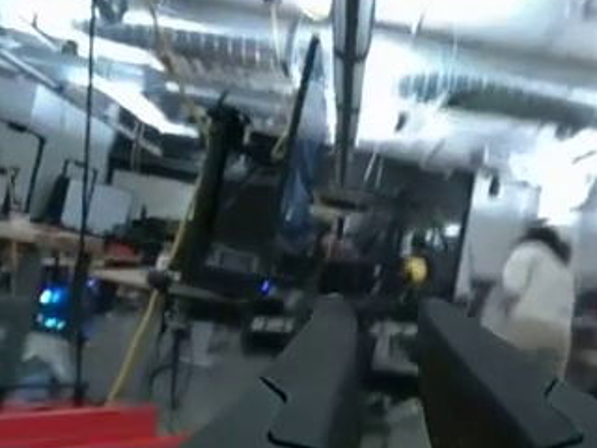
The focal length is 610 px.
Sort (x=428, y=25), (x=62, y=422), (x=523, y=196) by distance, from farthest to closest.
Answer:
(x=523, y=196), (x=428, y=25), (x=62, y=422)

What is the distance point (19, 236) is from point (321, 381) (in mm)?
3203

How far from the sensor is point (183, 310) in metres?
1.299

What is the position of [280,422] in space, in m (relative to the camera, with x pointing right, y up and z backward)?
(-0.002, -0.021, -0.063)

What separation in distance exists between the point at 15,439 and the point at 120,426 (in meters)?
0.103

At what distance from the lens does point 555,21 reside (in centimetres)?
379.9

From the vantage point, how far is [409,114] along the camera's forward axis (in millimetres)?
4974

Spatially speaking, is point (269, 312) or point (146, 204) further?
point (146, 204)

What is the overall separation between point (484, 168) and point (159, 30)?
2.791 meters

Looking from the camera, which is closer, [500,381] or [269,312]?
[500,381]

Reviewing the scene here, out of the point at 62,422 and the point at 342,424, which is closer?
the point at 342,424

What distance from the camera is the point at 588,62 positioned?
13.388 ft

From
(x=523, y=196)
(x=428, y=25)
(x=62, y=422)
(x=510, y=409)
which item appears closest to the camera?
(x=510, y=409)

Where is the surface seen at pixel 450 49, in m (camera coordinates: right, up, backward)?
(1.086, 1.243, -4.253)

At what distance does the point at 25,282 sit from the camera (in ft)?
10.456

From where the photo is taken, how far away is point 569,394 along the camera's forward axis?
0.068 m

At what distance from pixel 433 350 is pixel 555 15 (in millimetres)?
4220

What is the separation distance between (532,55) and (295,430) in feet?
15.059

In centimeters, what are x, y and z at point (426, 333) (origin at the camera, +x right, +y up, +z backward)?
(2.0, -1.7, -9.5)

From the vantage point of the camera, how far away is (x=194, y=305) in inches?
50.26

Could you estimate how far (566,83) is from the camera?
4.381 metres

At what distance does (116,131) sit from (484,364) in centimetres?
550.8

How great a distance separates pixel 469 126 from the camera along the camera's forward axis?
484.0 cm
